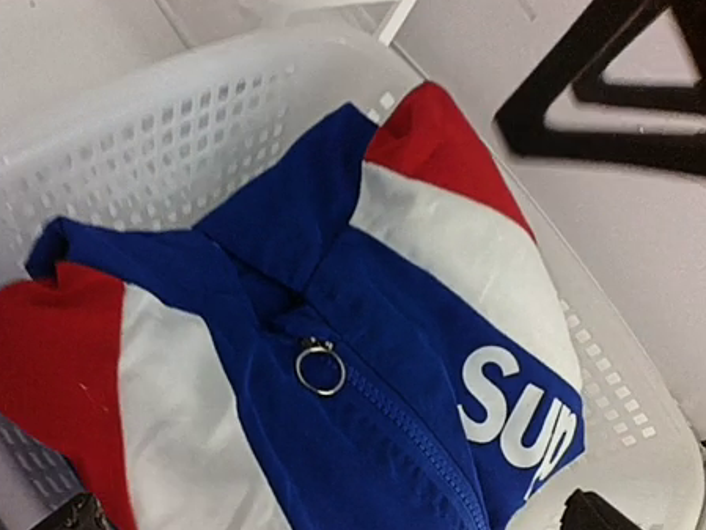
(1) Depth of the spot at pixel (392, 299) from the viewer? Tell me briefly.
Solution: The camera is separated from the spot at pixel (392, 299) by 0.232 metres.
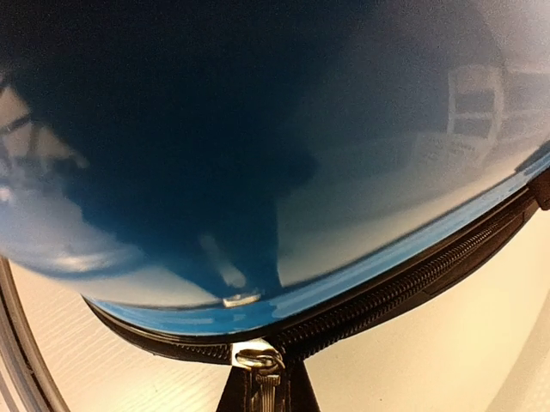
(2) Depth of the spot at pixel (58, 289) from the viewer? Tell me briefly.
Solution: The camera is separated from the spot at pixel (58, 289) by 0.188 metres.
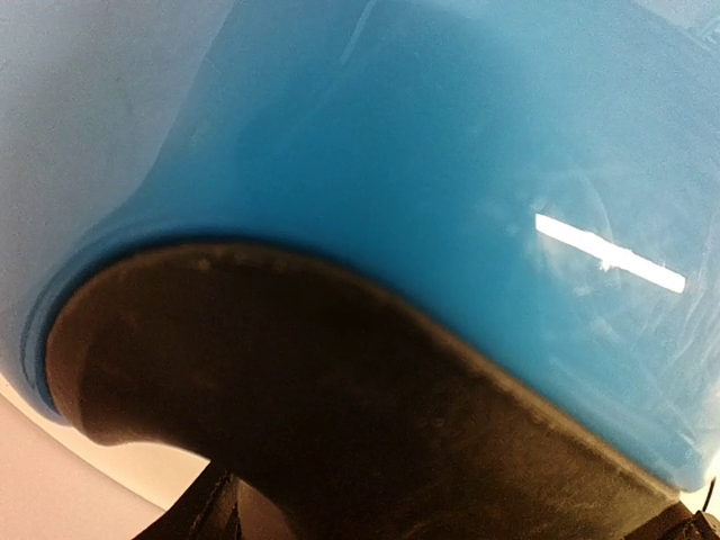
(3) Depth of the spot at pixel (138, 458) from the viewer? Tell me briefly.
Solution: The camera is separated from the spot at pixel (138, 458) by 0.300 metres.
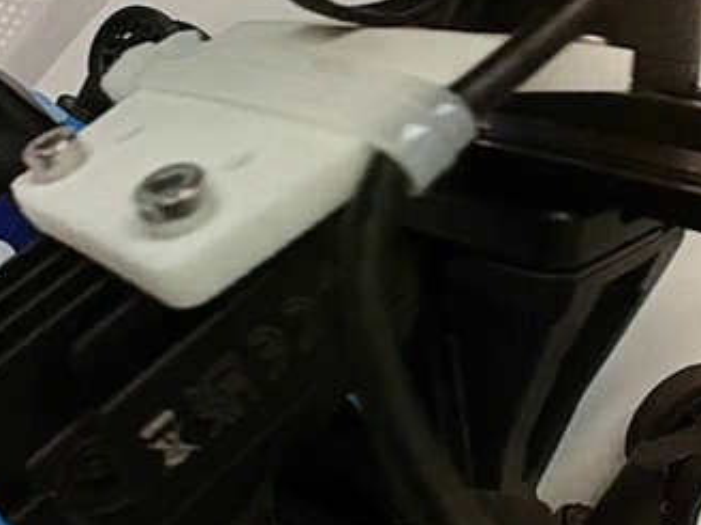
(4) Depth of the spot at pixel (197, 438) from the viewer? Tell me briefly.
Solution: The camera is separated from the spot at pixel (197, 438) by 0.063 metres.
